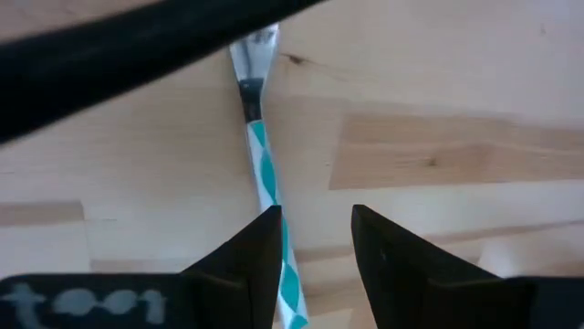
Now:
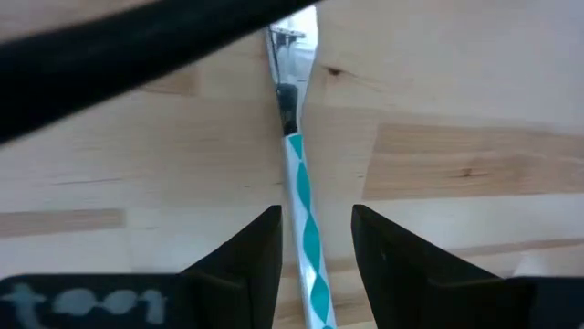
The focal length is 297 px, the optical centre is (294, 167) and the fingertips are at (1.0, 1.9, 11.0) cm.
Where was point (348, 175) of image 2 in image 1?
[315, 164]
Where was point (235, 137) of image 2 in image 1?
[195, 125]
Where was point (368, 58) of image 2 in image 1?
[331, 47]
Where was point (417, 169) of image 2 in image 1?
[384, 158]
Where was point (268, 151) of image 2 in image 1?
[229, 140]
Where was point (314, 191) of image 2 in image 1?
[280, 180]
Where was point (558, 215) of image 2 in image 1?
[522, 202]
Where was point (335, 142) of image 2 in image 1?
[300, 130]
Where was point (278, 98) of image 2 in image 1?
[238, 85]
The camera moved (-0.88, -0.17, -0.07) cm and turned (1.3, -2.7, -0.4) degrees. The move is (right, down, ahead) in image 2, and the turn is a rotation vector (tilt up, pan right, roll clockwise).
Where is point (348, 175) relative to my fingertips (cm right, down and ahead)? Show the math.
Same point in image 1: (315, 164)
Lens distortion: small
Without the rotation = (315, 164) rotated by (-1.3, 2.7, 0.4) degrees = (329, 171)
Disparity in x = 329 - 348 = -19 px
Pixels from centre = 329 - 294 = 35 px
Depth = (focal length · move right - pixels from centre · move ahead) / disparity = (297 · (-0.88) - 35 · (-0.07)) / (-19) = (-261.36 - (-2.45)) / (-19) = -258.91 / (-19) = 13.6 cm
Right of the camera = (x - centre x) · depth / focal length = (348 - 294) · 13.6 / 297 = 2.5 cm
Down from the camera = (y - centre y) · depth / focal length = (175 - 167) · 13.6 / 297 = 0.4 cm
From the fingertips = (right, down, depth) - fingertips = (2.5, 0.4, 13.6) - (1.0, 1.9, 11.0) = (1.5, -1.5, 2.6) cm
Between the fingers? no
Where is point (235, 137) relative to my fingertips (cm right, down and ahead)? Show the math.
Same point in image 1: (195, 125)
Lens distortion: small
Without the rotation = (195, 125) rotated by (-1.3, 2.7, 0.4) degrees = (211, 132)
Disparity in x = 211 - 235 = -24 px
Pixels from centre = 211 - 294 = -83 px
Depth = (focal length · move right - pixels from centre · move ahead) / disparity = (297 · (-0.88) - (-83) · (-0.07)) / (-24) = (-261.36 - 5.81) / (-24) = -267.17 / (-24) = 11.1 cm
Right of the camera = (x - centre x) · depth / focal length = (235 - 294) · 11.1 / 297 = -2.2 cm
Down from the camera = (y - centre y) · depth / focal length = (137 - 167) · 11.1 / 297 = -1.1 cm
From the fingertips = (right, down, depth) - fingertips = (-2.2, -1.1, 11.1) - (1.0, 1.9, 11.0) = (-3.2, -3.0, 0.1) cm
Between the fingers? no
